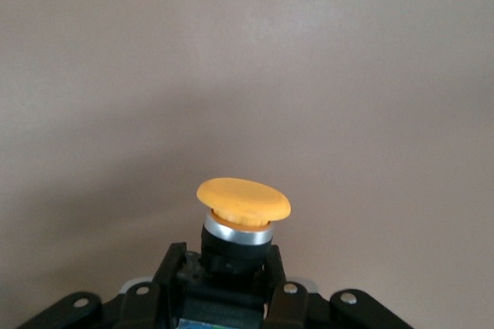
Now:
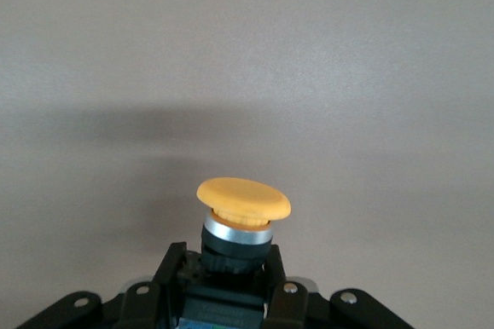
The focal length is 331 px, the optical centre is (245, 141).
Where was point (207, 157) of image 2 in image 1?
[239, 85]
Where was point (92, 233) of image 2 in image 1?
[178, 151]
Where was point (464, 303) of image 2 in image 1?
[423, 141]
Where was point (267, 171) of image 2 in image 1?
[278, 85]
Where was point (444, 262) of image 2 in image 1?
[405, 117]
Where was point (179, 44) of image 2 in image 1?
[204, 16]
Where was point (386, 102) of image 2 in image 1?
[344, 22]
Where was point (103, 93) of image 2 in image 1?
[164, 60]
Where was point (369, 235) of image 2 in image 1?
[353, 111]
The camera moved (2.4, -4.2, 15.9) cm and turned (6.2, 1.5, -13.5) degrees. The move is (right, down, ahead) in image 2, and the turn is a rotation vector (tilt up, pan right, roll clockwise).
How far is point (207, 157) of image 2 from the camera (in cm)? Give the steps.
In image 1: (239, 85)
Lens distortion: small
With the camera's turn undone = (239, 85) rotated by (-6.2, -1.5, 13.5) degrees = (239, 120)
Disparity in y = 120 - 157 = -37 px
Pixels from centre = 120 - 141 = -21 px
Depth = (focal length · move down - pixels from centre · move ahead) / disparity = (331 · (-4.2) - (-21) · 15.9) / (-37) = (-1390.2 - (-333.9)) / (-37) = -1056.3 / (-37) = 28.5 cm
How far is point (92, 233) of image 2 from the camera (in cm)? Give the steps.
In image 1: (178, 151)
Lens distortion: small
With the camera's turn undone = (178, 151) rotated by (-6.2, -1.5, 13.5) degrees = (164, 170)
Disparity in x = 164 - 92 = 72 px
Pixels from centre = 164 - 245 = -81 px
Depth = (focal length · move right - pixels from centre · move ahead) / disparity = (331 · 2.4 - (-81) · 15.9) / 72 = (794.4 - (-1287.9)) / 72 = 2082.3 / 72 = 28.9 cm
